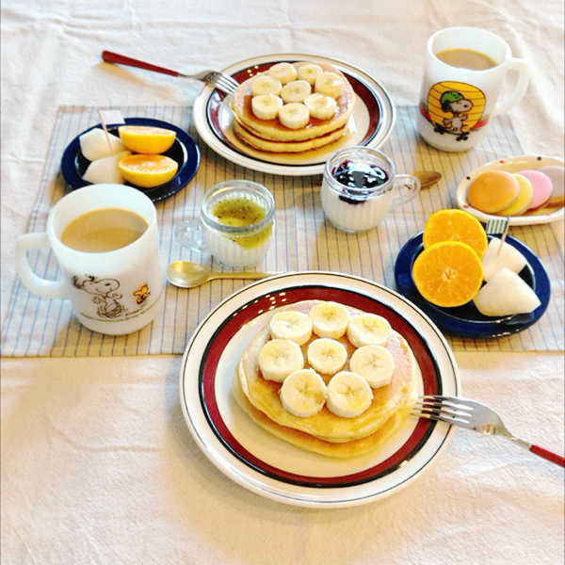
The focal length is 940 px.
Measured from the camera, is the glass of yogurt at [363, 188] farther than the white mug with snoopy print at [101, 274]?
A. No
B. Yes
B. Yes
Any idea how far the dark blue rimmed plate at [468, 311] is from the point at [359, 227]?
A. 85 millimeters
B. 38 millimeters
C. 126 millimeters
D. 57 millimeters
C. 126 millimeters
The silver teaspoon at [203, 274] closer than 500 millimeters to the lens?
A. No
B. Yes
A. No
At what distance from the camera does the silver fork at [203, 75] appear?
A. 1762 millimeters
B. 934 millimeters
B. 934 millimeters
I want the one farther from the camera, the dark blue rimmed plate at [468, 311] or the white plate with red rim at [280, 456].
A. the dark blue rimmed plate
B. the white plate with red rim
A. the dark blue rimmed plate
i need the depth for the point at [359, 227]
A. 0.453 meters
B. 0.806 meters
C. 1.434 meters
B. 0.806 meters
